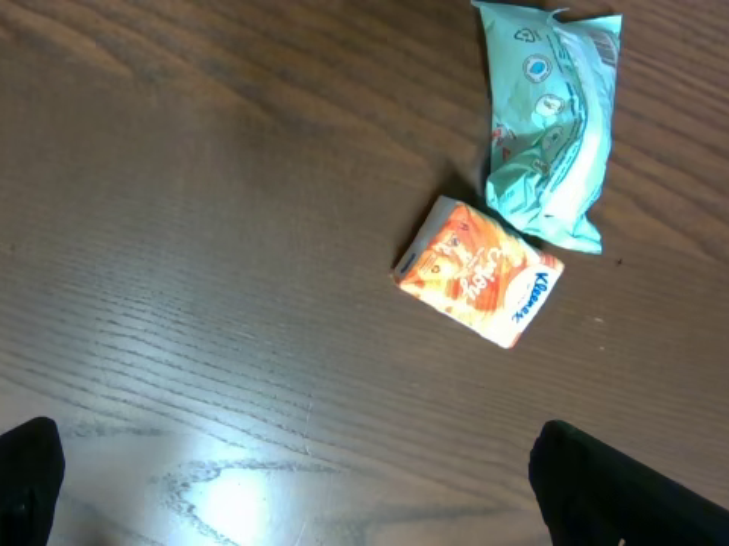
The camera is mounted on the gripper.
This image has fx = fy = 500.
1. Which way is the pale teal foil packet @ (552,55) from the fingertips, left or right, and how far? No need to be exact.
12cm right.
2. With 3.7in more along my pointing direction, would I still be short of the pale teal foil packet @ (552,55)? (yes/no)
Yes
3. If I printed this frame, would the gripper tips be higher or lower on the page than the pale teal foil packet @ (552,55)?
Lower.
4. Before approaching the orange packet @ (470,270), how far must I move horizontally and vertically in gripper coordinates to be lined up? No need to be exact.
9cm right, then 4cm down.
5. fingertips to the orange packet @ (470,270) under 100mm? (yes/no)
No
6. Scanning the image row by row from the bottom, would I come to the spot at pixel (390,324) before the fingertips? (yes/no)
No.
